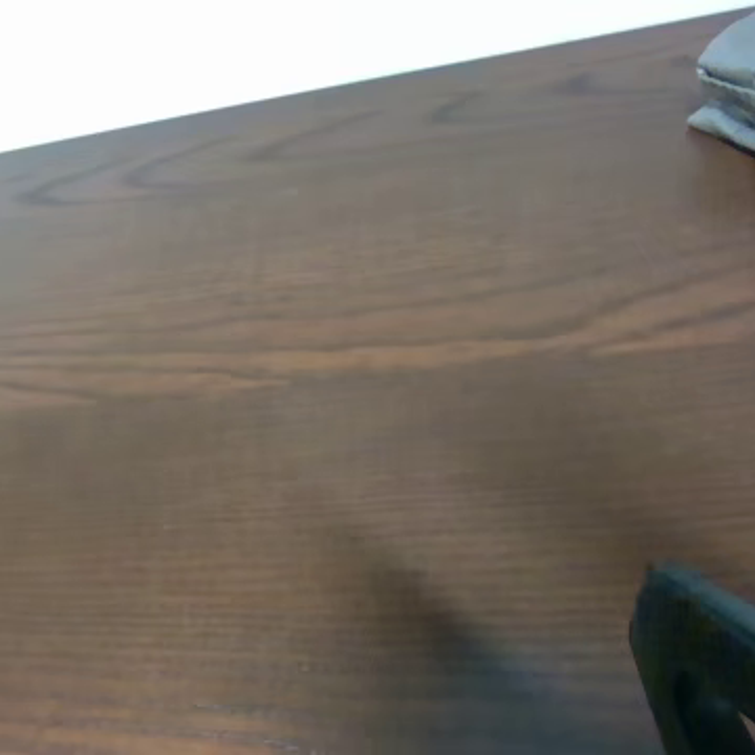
Left or right of the claw is the fabric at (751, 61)?
=> right
Along the gripper's pointing direction, would the fabric lie beyond a 60 cm advance?
=> no
How far above or below the gripper's pointing line does the fabric sit in the in-hand camera?
=> 7.4 cm up
